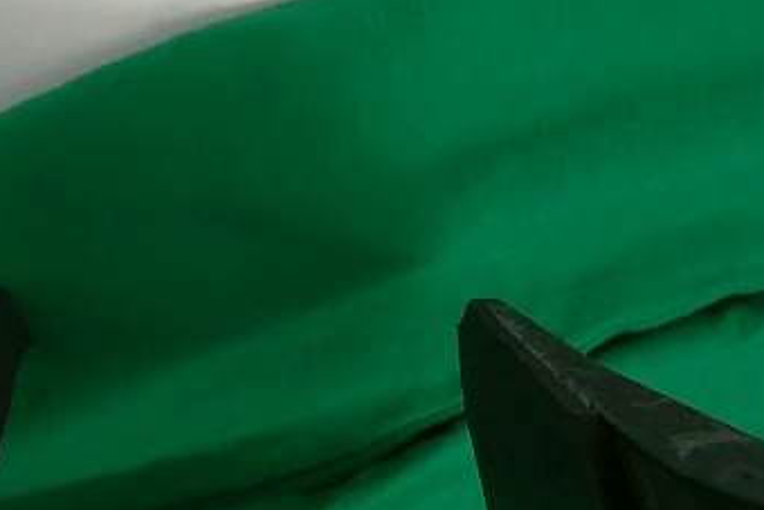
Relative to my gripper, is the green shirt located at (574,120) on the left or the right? right
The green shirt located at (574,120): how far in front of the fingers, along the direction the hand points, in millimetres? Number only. 37
